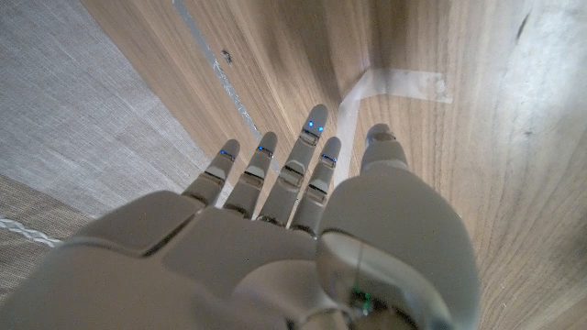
Give me the range from the camera to the tape near (385, 87). Answer in mm.
158
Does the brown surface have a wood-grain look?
Yes, it does.
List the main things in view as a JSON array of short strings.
["grey robotic hand", "wood-grain surface", "pale tape-like strips", "grey woven fabric", "white twisted cord"]
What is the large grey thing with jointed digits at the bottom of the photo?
It is a robotic hand.
